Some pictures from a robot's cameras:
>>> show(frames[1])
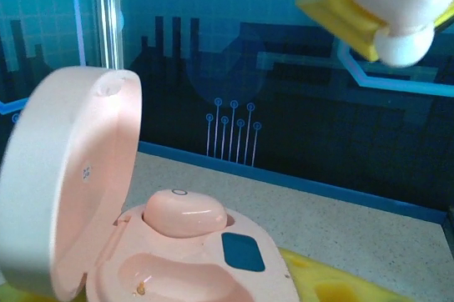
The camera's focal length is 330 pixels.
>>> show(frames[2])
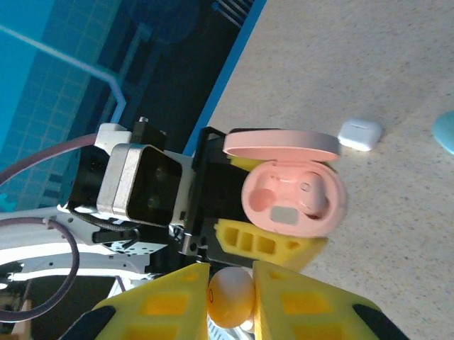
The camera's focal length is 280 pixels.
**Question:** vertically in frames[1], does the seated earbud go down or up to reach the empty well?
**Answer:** Down.

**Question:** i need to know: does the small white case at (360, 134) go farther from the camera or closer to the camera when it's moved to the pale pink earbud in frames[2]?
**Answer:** Closer.

